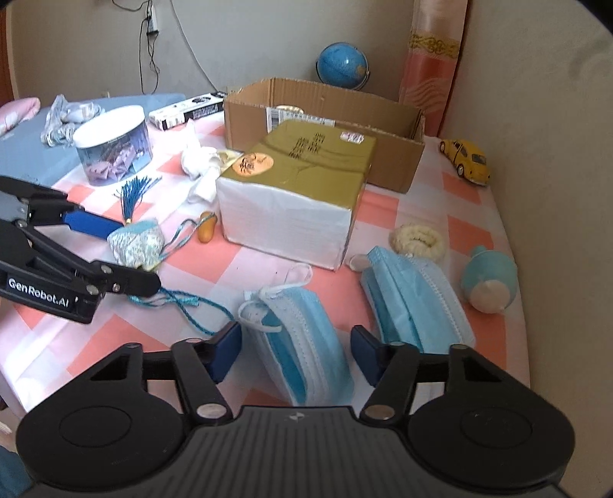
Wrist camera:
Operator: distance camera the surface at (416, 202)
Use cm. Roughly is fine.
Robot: 28 centimetres.
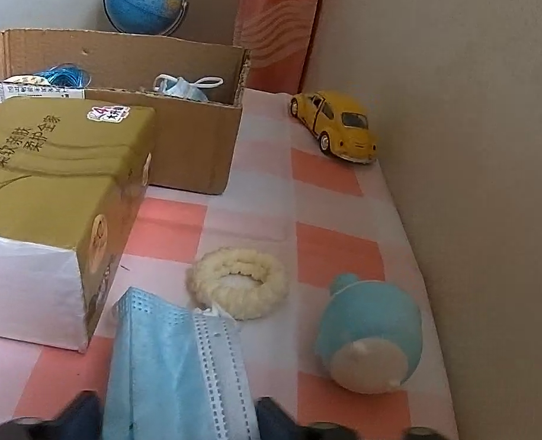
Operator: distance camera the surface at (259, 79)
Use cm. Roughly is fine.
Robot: 86 centimetres.
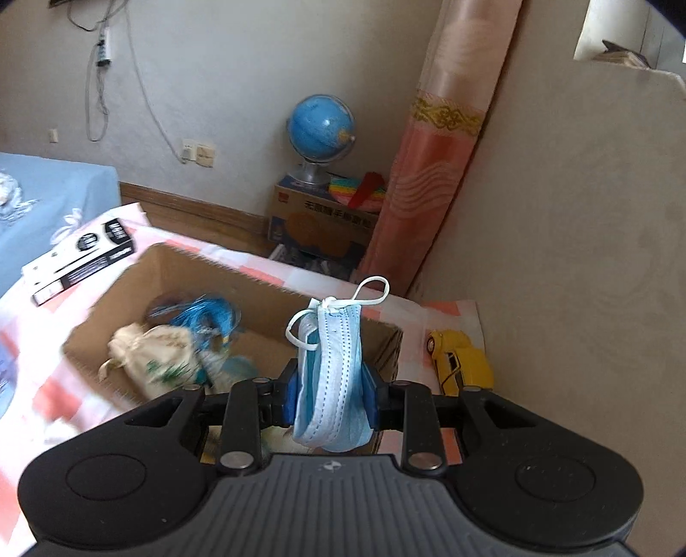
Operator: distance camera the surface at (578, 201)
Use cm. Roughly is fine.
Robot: 23 centimetres.
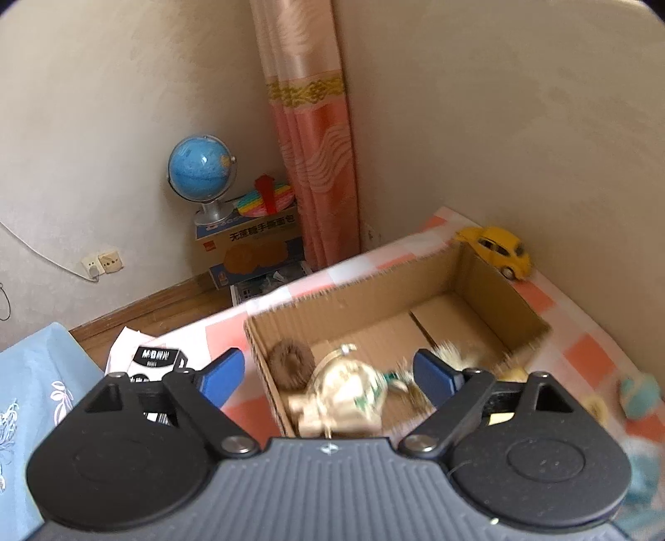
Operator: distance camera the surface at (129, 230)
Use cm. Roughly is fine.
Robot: 97 centimetres.
